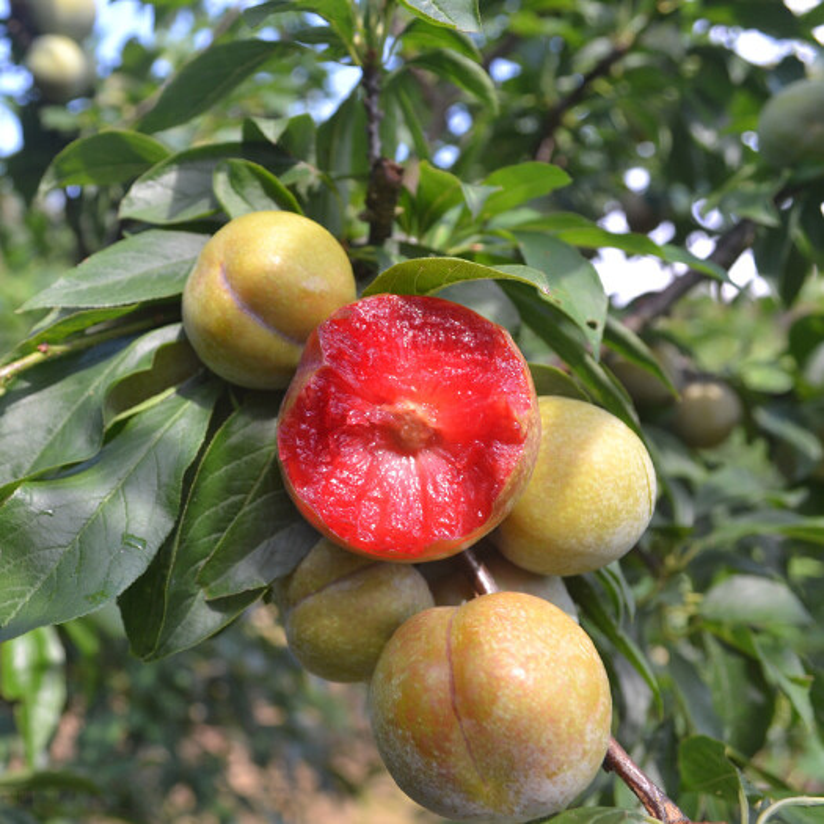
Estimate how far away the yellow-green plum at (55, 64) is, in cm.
49.9
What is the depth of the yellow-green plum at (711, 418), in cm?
40.6
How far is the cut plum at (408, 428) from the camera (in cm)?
18.3
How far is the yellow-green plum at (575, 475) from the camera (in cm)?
18.4
